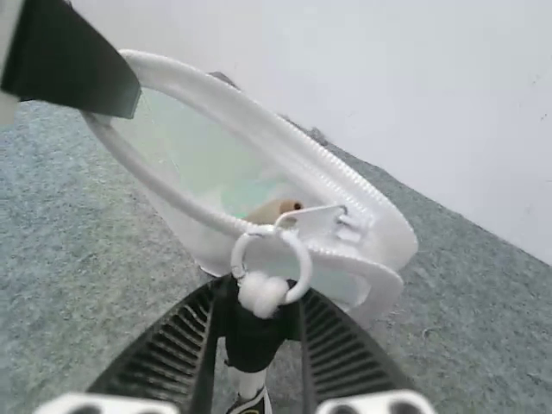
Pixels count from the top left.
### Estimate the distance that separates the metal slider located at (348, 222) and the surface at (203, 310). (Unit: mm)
53 mm

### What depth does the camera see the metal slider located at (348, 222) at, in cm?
12.7 cm

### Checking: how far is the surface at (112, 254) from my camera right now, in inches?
12.0 in

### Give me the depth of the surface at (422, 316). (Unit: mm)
295 mm

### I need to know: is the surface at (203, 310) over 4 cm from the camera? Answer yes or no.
yes

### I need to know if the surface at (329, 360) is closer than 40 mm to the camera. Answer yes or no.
no

